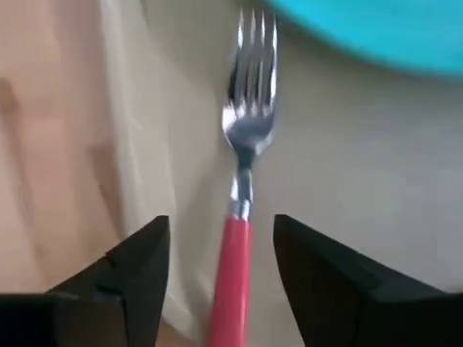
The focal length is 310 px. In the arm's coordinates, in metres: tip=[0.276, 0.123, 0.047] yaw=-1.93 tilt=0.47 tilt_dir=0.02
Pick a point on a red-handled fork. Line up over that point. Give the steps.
Red-handled fork: at (240, 222)
Going straight down, the gripper lands at: (235, 218)
Error right in the picture ≈ 0.003 m
Error up in the picture ≈ -0.001 m
Picture right, in the arm's axes = (cos(yaw), sin(yaw)) = (cos(-1.93), sin(-1.93)) = (-0.352, -0.936)
Picture up, in the arm's axes = (-sin(yaw), cos(yaw)) = (0.936, -0.352)
Move = error right · picture right + error up · picture up = 0.003 · (-0.352, -0.936) + (-0.001) · (0.936, -0.352) = (-0.002, -0.002) m
Goal = tip + move = (0.276, 0.123) + (-0.002, -0.002) = (0.274, 0.121) m
Length of the move = √((-0.002)² + (-0.002)²) = 0.003 m
Lined up before the move (within 0.02 m)? 0.003 < 0.02, so yes
